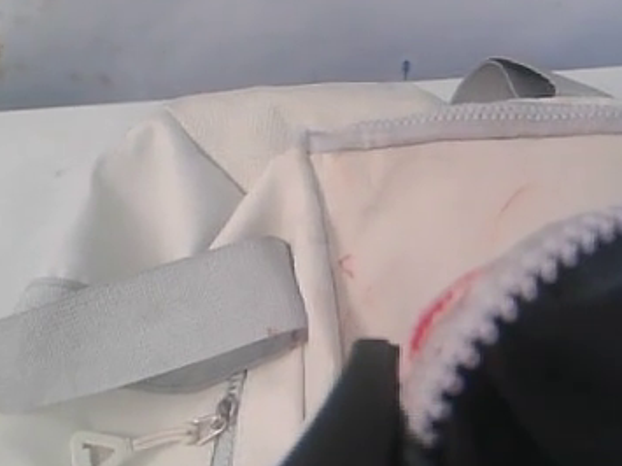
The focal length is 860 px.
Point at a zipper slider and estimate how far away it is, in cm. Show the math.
Location: (98, 454)
Opposite edges: (72, 464), (231, 423)
Size in pixels = √((231 − 72)² + (464 − 423)²) = 164 px
True size ≈ 7.0 cm
Distance from the camera = focal length × true size / size in pixels = 860 × 7.0 / 164 = 36.7 cm
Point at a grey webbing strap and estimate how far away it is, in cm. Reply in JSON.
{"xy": [223, 305], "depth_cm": 34.3}
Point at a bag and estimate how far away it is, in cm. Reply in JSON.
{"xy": [261, 230], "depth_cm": 36.9}
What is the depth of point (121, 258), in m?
0.376
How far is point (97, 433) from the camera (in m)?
0.359
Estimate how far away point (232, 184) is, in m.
0.398
